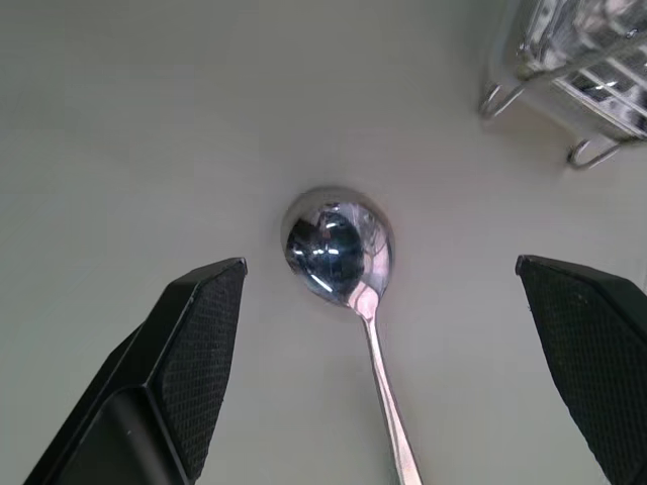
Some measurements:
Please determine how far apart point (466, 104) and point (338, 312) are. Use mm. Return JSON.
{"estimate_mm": 109}
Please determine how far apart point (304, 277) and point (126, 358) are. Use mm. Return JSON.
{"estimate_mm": 95}
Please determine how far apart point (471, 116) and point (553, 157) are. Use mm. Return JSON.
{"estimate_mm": 47}
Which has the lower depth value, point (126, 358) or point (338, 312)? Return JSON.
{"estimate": "point (126, 358)"}
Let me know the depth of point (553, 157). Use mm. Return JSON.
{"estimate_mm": 189}
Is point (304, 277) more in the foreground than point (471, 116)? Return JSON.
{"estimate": true}
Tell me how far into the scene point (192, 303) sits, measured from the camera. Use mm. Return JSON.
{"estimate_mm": 71}
